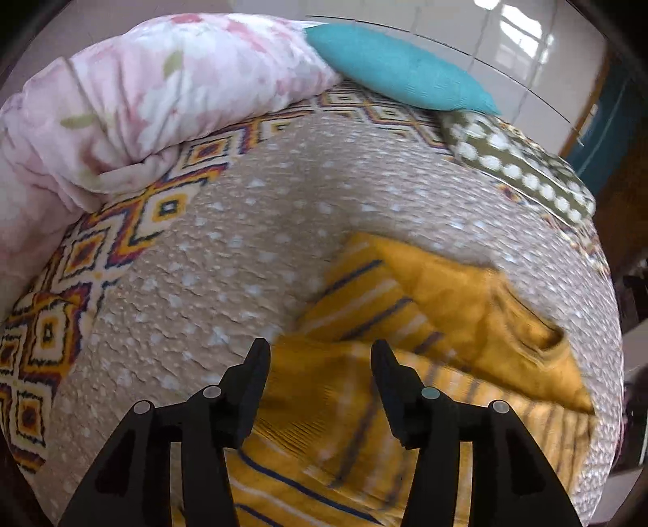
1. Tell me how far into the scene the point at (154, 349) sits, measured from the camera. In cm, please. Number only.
16.8
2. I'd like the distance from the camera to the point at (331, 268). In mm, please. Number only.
221
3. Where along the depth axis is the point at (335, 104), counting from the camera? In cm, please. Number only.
44.7
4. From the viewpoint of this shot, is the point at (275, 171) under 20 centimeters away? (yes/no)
no
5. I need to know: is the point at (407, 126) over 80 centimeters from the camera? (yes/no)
no
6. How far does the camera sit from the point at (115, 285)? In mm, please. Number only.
188
